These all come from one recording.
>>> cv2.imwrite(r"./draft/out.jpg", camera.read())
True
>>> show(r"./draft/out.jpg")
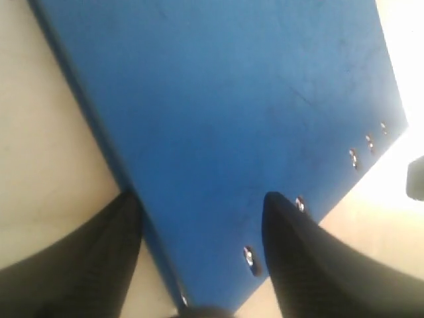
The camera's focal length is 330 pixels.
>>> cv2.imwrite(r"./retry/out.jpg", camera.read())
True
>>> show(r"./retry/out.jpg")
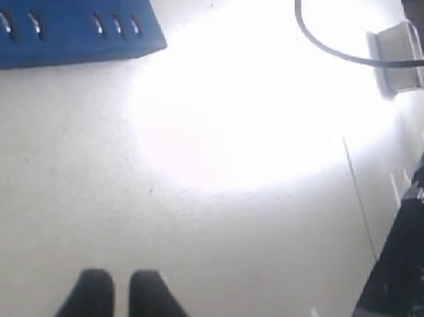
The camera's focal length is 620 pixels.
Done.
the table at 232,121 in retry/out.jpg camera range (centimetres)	48.8
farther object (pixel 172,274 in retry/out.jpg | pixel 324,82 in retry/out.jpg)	pixel 324,82 in retry/out.jpg
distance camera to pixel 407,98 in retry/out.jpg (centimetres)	137.3
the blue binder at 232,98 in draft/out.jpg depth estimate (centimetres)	15.0
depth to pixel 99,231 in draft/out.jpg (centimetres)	8.4
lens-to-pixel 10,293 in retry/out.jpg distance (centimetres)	23.8
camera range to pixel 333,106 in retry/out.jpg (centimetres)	78.8
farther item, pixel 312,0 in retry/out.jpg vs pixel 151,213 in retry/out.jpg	pixel 312,0 in retry/out.jpg
